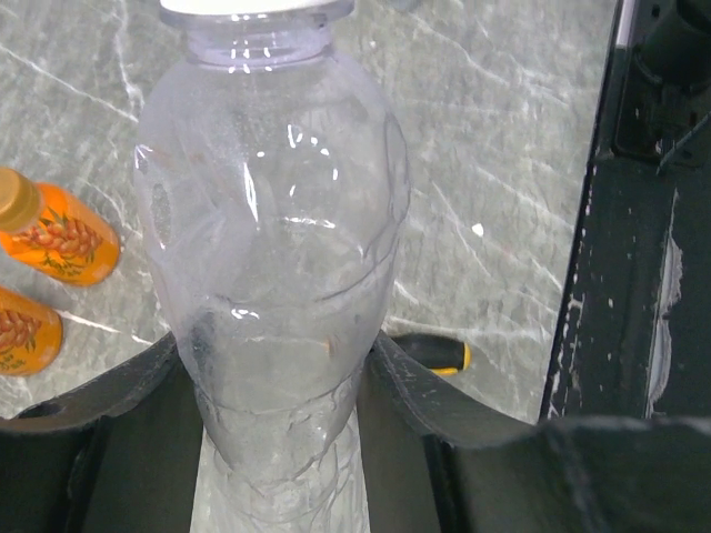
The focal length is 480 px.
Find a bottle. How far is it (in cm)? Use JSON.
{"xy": [57, 238], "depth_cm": 34.6}
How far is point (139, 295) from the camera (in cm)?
40.8
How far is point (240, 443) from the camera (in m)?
0.10
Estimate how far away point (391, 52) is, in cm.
46.4
